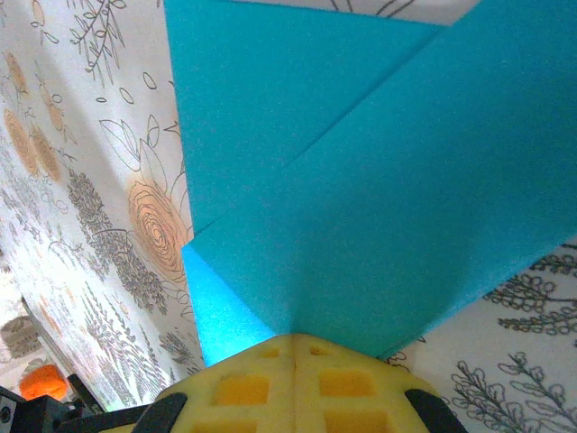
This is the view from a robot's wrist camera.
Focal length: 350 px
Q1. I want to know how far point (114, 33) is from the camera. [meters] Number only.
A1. 0.097

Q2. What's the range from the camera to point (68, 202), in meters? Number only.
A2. 0.188

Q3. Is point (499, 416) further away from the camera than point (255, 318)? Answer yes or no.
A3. No.

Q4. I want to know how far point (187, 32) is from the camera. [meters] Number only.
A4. 0.077

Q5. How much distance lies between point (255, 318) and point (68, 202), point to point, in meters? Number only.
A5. 0.144

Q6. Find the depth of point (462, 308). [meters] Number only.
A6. 0.058

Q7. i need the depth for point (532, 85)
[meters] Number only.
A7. 0.043

